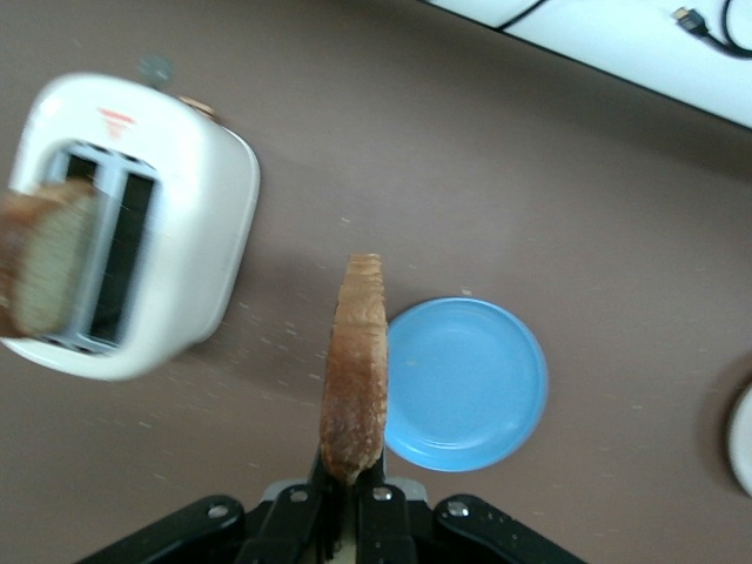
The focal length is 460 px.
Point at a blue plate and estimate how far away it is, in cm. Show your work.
Pixel: (468, 376)
Edge pixels: (464, 470), (470, 298)
Span in pixels = √((470 - 464)² + (470 - 298)²) = 172 px
True span ≈ 19.8 cm
Distance = focal length × true span / span in pixels = 460 × 19.8 / 172 = 53.0 cm
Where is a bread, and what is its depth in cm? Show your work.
Pixel: (354, 405)
Edge pixels: (326, 367), (387, 372)
Span in pixels = √((387 - 326)² + (372 - 367)²) = 61 px
True span ≈ 1.9 cm
Distance = focal length × true span / span in pixels = 460 × 1.9 / 61 = 14.3 cm
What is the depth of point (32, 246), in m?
0.274
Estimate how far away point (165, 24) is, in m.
0.457
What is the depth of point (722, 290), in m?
0.525
